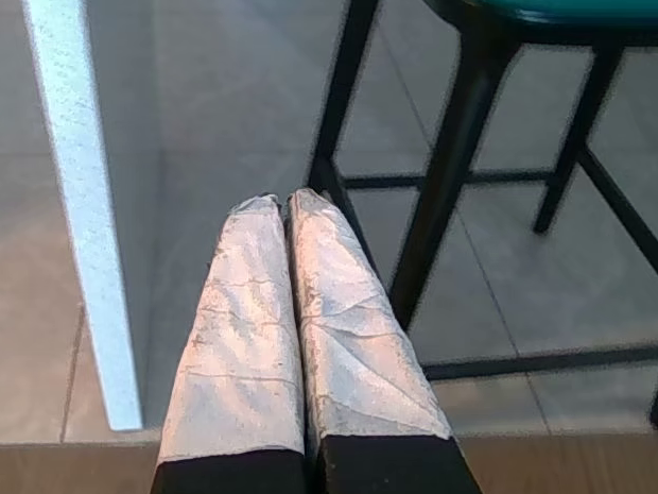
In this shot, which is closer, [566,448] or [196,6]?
[566,448]

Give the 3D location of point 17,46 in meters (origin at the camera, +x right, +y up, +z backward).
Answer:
(-0.726, 0.470, -1.519)

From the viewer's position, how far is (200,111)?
1.396m

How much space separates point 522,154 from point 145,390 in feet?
2.837

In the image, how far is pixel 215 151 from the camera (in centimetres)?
130.2

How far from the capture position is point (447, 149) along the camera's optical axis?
635mm

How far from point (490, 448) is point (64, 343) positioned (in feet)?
1.899

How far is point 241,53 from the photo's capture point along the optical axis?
1.590m

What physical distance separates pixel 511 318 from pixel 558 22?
62.0 centimetres

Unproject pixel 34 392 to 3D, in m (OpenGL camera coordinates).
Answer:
(-0.386, -0.191, -0.855)

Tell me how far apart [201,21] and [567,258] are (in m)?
1.040

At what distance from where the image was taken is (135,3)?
77.3 centimetres

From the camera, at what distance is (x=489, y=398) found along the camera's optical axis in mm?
956

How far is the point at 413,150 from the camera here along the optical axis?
4.472 ft

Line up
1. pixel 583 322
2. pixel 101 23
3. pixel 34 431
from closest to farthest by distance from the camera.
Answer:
pixel 101 23 < pixel 34 431 < pixel 583 322

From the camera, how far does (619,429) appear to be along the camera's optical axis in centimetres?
94.7

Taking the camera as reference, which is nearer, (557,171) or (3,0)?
(557,171)

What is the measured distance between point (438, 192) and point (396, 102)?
865 millimetres

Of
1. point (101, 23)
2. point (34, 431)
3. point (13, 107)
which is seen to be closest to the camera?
point (101, 23)

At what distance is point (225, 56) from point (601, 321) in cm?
96.4

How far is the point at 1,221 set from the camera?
3.547 feet

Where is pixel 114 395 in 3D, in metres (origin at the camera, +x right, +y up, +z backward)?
(-0.256, -0.177, -0.790)

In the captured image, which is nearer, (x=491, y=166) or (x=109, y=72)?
(x=109, y=72)
